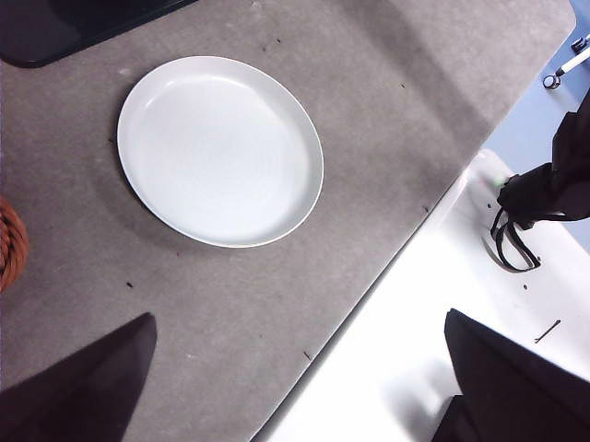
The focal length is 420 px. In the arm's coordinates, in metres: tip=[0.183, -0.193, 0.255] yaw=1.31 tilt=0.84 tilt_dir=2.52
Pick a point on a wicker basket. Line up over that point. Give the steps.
Wicker basket: at (13, 230)
Going straight down, the gripper lands at: (192, 376)
Offset right in the picture ≈ -0.123 m
Offset up in the picture ≈ 0.076 m
Picture right, in the arm's axes = (cos(yaw), sin(yaw)) = (cos(1.31), sin(1.31)) = (0.258, 0.966)
Picture up, in the arm's axes = (-sin(yaw), cos(yaw)) = (-0.966, 0.258)
Move = offset right × picture right + offset up × picture up = -0.123 × (0.258, 0.966) + 0.076 × (-0.966, 0.258) = (-0.105, -0.099) m
Target = tip + move = (0.183, -0.193) + (-0.105, -0.099) = (0.078, -0.292) m
Length of the move = √((-0.105)² + (-0.099)²) = 0.144 m
Lined up to begin with (within 0.02 m)? 0.144 ≥ 0.02, so no
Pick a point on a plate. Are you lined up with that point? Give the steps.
Plate: at (219, 147)
Going straight down, the gripper lands at: (192, 376)
Offset right in the picture ≈ 0.003 m
Offset up in the picture ≈ 0.199 m
Picture right, in the arm's axes = (cos(yaw), sin(yaw)) = (cos(1.31), sin(1.31)) = (0.258, 0.966)
Picture up, in the arm's axes = (-sin(yaw), cos(yaw)) = (-0.966, 0.258)
Move = offset right × picture right + offset up × picture up = 0.003 × (0.258, 0.966) + 0.199 × (-0.966, 0.258) = (-0.191, 0.054) m
Target = tip + move = (0.183, -0.193) + (-0.191, 0.054) = (-0.008, -0.139) m
Length of the move = √((-0.191)² + 0.054²) = 0.198 m
Lined up (within 0.02 m)? 0.198 ≥ 0.02, so no
